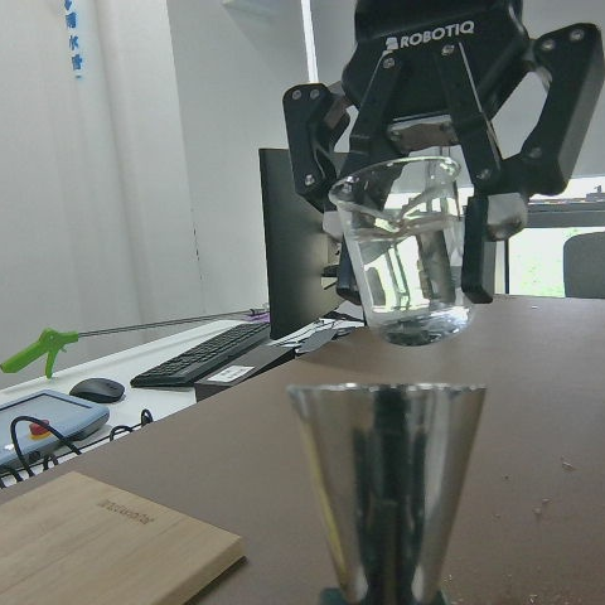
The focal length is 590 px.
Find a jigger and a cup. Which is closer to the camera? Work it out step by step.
Jigger: at (388, 446), depth ≈ 11.4 cm
Cup: at (400, 213), depth ≈ 21.8 cm
Depths: 11.4 < 21.8
Closer: jigger
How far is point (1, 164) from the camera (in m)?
2.443
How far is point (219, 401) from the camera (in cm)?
81.5
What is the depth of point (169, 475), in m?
0.612
